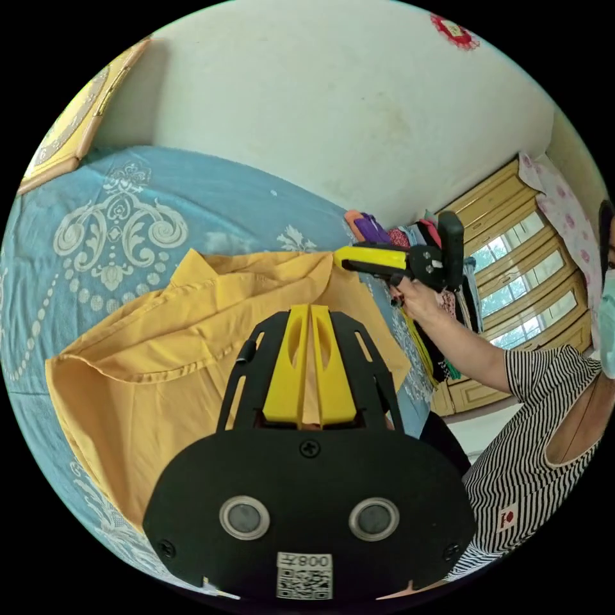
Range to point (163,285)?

207 millimetres

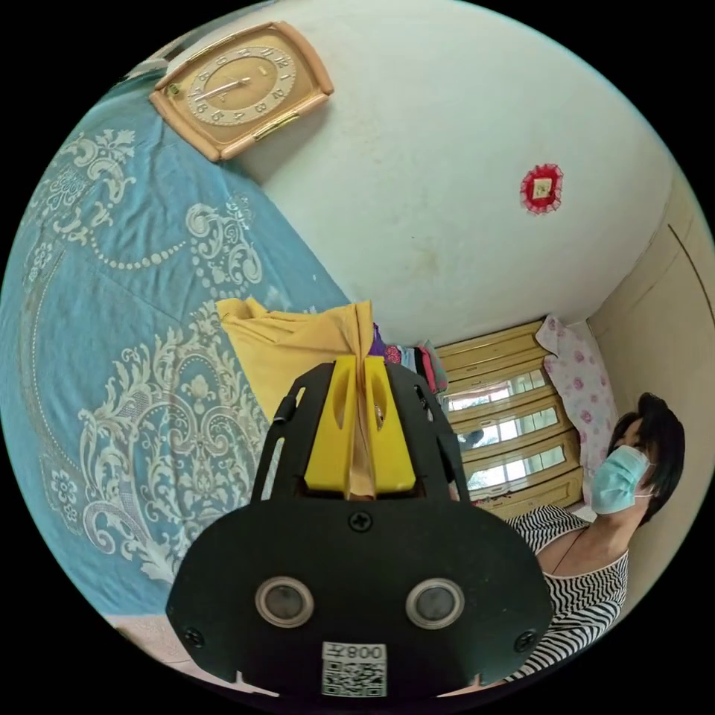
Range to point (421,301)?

1388 millimetres

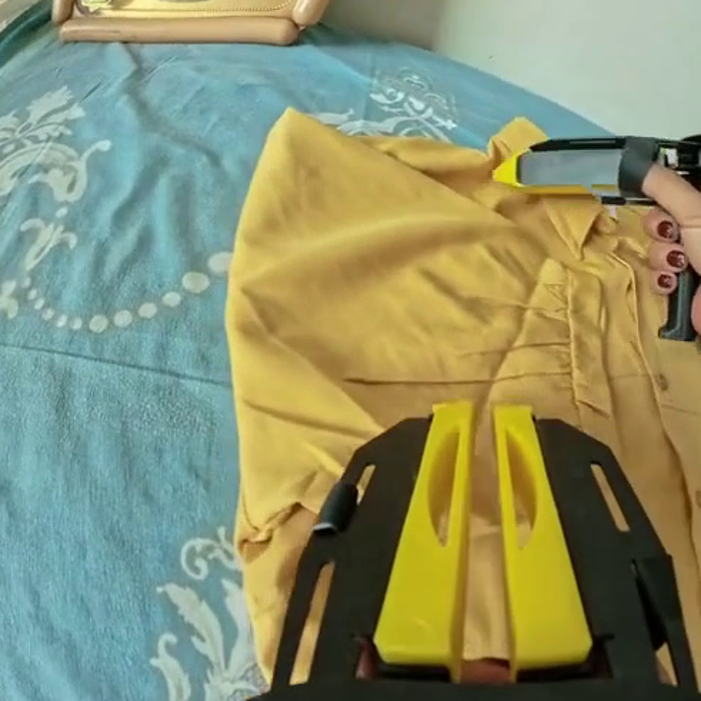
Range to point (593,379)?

265 millimetres

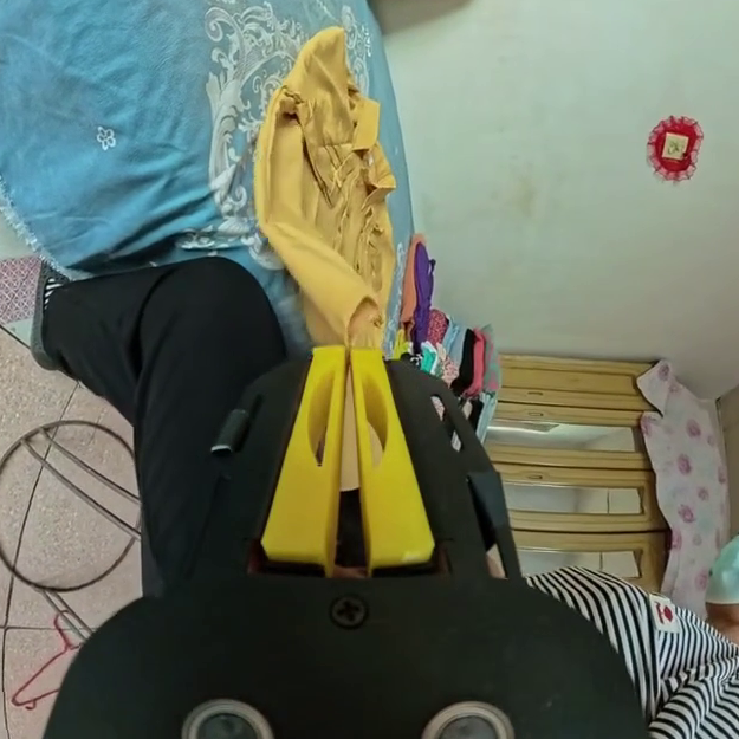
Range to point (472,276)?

1794 millimetres

